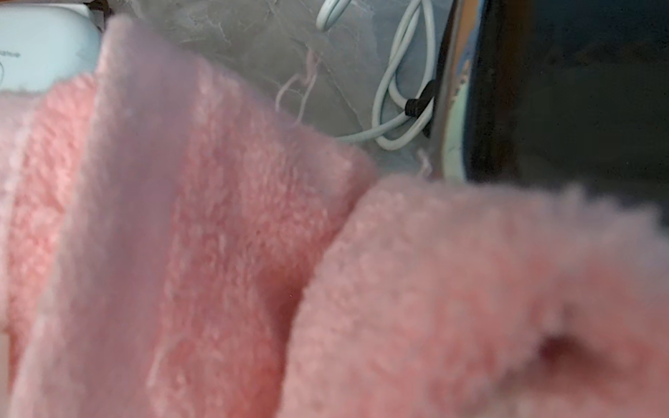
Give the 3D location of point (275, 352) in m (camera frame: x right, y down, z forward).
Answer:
(-0.008, 0.018, 0.064)

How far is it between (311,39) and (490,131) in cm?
38.9

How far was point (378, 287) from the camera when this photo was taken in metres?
0.062

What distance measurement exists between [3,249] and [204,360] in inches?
1.33

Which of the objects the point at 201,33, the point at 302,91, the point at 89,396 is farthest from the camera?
the point at 201,33

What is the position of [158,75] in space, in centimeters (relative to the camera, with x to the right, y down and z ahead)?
(-2.7, -1.9, 7.1)

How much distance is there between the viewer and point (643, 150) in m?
0.106

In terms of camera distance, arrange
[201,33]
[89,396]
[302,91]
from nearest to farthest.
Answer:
1. [89,396]
2. [302,91]
3. [201,33]

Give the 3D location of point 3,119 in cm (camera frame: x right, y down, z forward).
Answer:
(-5.2, -1.3, 6.9)

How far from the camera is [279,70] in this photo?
18.15 inches

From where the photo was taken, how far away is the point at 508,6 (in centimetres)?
12.6

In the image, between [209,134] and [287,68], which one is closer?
[209,134]

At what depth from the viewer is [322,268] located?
0.067m

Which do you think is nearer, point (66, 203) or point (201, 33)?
point (66, 203)

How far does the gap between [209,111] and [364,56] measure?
0.401 m

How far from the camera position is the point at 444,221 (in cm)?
6.5

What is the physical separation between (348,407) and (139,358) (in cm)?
2.7

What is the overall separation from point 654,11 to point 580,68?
0.018 meters

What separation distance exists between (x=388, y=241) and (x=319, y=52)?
42.2 cm

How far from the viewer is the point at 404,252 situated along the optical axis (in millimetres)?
63

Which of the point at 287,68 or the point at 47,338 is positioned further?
the point at 287,68

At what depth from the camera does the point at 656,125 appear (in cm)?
10.8

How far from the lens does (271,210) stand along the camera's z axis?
69 mm
